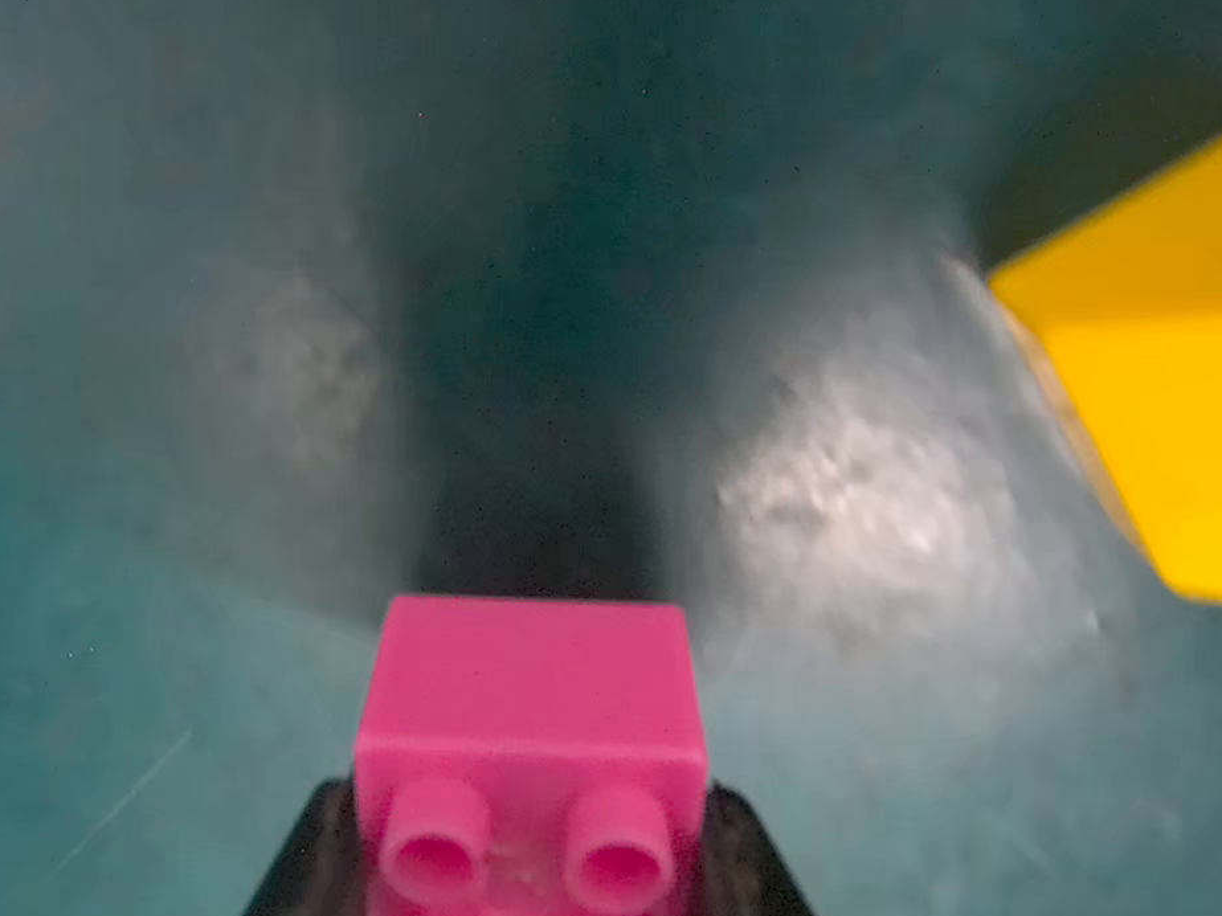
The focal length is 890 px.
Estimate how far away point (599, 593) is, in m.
0.108
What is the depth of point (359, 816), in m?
0.082
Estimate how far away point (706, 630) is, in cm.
10.9
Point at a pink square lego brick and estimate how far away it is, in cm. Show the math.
Pixel: (534, 736)
Edges: (358, 811), (700, 823)
Span in the image = √((700 - 358)² + (823 - 811)²) = 342 px
True span ≈ 3.1 cm
Depth = focal length × true span / span in the image = 890 × 3.1 / 342 = 8.1 cm
